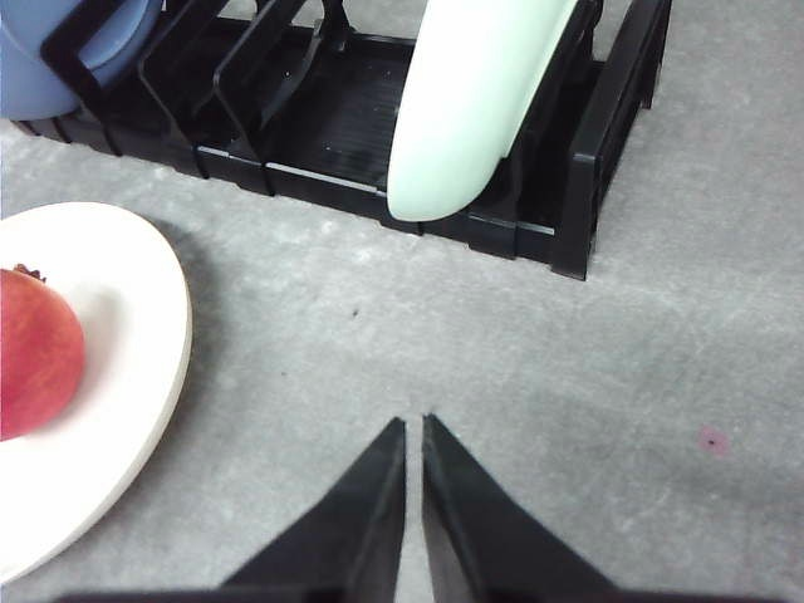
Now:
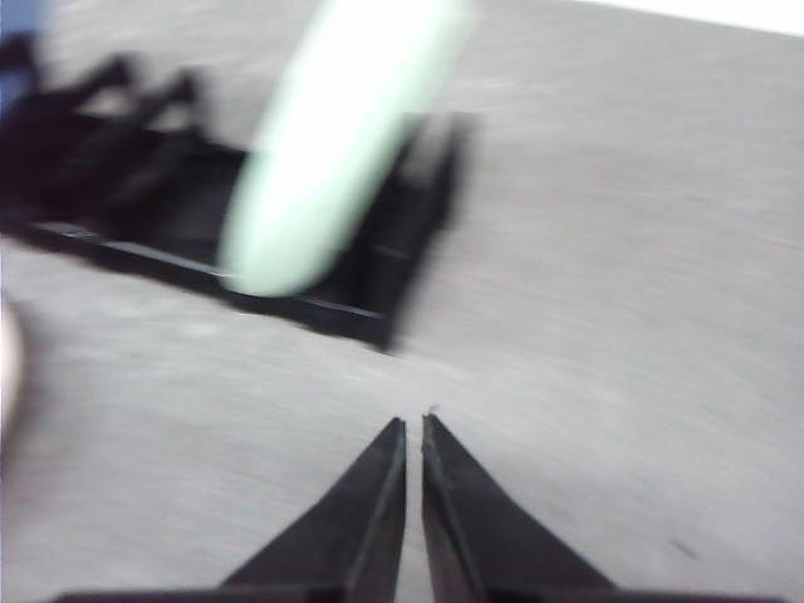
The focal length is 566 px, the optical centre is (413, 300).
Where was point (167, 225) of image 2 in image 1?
[320, 137]
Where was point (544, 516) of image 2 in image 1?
[797, 490]
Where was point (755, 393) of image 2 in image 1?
out of view
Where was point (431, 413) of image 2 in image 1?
[637, 353]
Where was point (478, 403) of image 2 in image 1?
[700, 340]
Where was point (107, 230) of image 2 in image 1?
[260, 151]
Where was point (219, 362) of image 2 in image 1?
[385, 291]
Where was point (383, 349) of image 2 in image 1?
[573, 273]
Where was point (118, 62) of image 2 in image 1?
out of view
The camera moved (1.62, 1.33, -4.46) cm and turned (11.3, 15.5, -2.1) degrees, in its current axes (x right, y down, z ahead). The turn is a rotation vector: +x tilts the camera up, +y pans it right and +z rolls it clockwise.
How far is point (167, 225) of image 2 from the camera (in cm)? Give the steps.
In image 1: (320, 137)
Lens distortion: small
Corrected for the turn = (320, 137) rotated by (-11.3, -15.5, 2.1) degrees = (162, 239)
Disparity in y = 239 - 225 = 14 px
Pixels from centre = 239 - 300 = -61 px
Depth = (focal length * move down - pixels from centre * move ahead) / disparity = (566 * 1.33 - (-61) * (-4.46)) / 14 = (752.78 - 272.06) / 14 = 480.72 / 14 = 34.3 cm
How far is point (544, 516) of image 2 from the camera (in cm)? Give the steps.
In image 1: (797, 490)
Lens distortion: small
Corrected for the turn = (797, 490) rotated by (-11.3, -15.5, 2.1) degrees = (617, 600)
Disparity in y = 600 - 516 = 84 px
Pixels from centre = 600 - 300 = 300 px
Depth = (focal length * move down - pixels from centre * move ahead) / disparity = (566 * 1.33 - 300 * (-4.46)) / 84 = (752.78 - (-1338)) / 84 = 2090.78 / 84 = 24.9 cm
